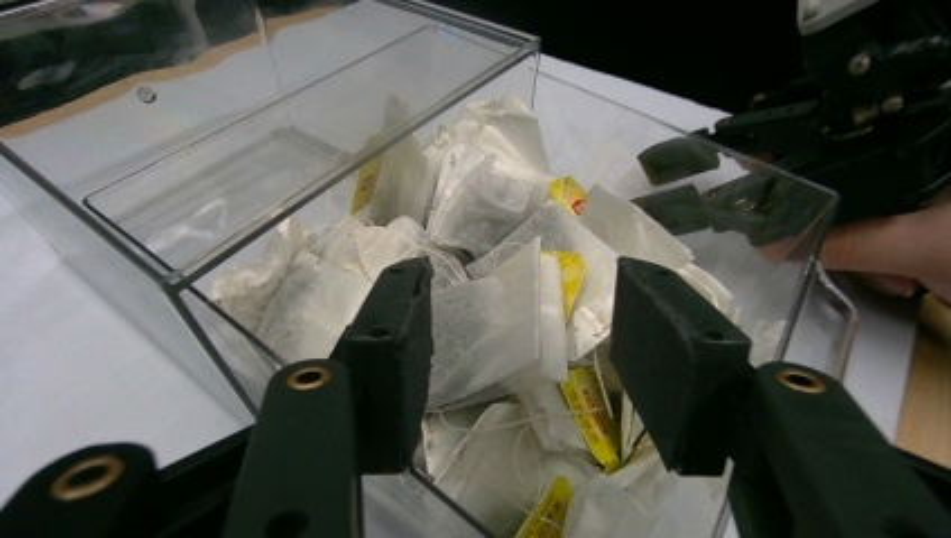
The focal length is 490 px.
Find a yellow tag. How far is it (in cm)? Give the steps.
Pixel: (582, 393)
Edge pixels: (572, 369), (614, 468)
Apparent size = √((614 − 572)² + (468 − 369)²) = 108 px
Real size ≈ 2.8 cm
Distance = focal length × real size ÷ apparent size = 490 × 2.8 ÷ 108 = 12.7 cm
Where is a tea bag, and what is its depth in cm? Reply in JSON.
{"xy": [321, 292], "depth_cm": 16.0}
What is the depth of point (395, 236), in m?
0.170
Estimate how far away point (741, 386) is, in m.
0.070
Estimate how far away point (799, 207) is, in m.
0.167
